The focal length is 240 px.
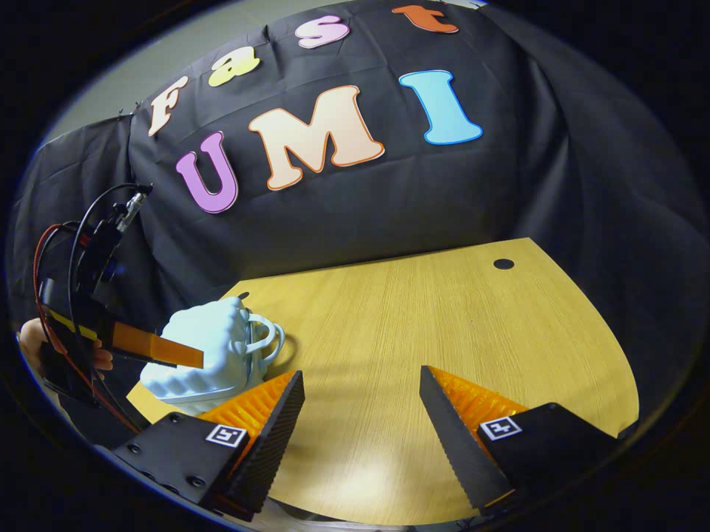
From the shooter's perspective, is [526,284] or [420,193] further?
[420,193]

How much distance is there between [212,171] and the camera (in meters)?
0.68

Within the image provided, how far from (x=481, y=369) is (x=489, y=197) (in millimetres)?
546

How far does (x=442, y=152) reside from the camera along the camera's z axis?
0.56m

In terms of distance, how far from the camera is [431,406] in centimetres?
11.0

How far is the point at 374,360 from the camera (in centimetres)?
39.0

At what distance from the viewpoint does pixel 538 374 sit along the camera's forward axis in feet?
0.79

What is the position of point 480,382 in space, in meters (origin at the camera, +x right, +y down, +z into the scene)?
(0.188, 0.197, 0.280)

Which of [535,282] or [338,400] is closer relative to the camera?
[338,400]

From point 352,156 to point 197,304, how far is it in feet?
3.36

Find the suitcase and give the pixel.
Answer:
[208, 358]

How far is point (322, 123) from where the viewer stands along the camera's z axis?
57.8cm

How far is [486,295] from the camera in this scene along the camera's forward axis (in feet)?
1.51

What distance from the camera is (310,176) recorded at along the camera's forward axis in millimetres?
653

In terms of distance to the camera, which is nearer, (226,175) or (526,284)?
(526,284)

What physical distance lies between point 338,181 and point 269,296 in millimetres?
463

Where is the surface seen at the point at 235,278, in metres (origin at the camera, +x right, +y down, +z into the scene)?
(-0.506, 0.055, 0.915)

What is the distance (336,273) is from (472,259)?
0.42m
